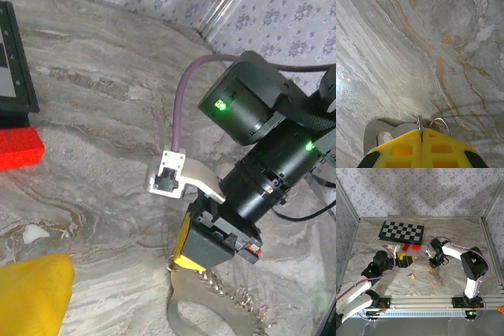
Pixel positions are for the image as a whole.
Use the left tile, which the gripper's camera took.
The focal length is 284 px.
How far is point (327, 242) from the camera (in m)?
0.592
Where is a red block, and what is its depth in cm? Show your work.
Position in the image: (3, 149)
Endpoints: (7, 129), (10, 168)
Span in the image = sqrt((10 - 7)^2 + (168 - 129)^2) = 39 px
Actual span: about 3.9 cm
Distance = focal length * actual span / span in the image = 284 * 3.9 / 39 = 28.4 cm
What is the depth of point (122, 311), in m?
0.274
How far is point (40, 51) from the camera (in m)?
0.397
